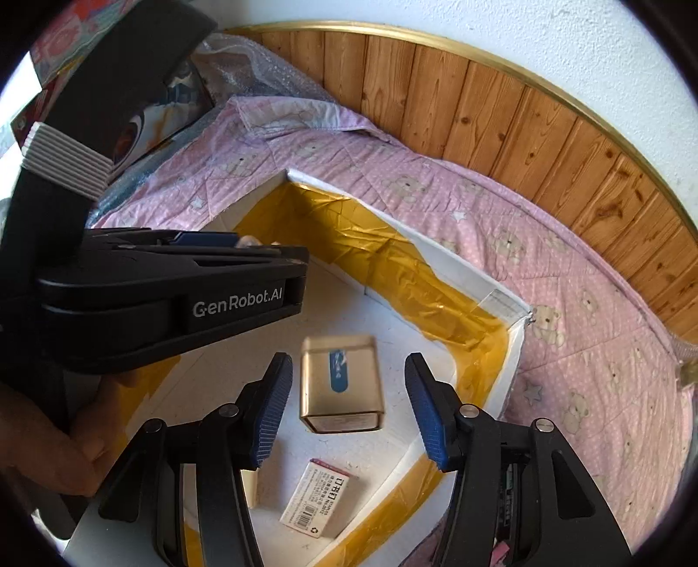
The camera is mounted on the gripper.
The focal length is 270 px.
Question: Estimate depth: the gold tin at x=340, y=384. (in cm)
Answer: Close to 9.6 centimeters.

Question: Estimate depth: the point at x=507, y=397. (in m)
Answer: Somewhere near 0.122 meters.

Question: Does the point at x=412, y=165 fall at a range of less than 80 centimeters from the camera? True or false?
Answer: true

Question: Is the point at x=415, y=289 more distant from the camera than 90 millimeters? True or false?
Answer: true

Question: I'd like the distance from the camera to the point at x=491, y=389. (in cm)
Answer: It's about 14.9 centimeters away.

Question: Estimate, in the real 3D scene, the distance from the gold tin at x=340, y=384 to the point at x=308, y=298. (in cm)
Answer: It's about 19.3 centimeters.

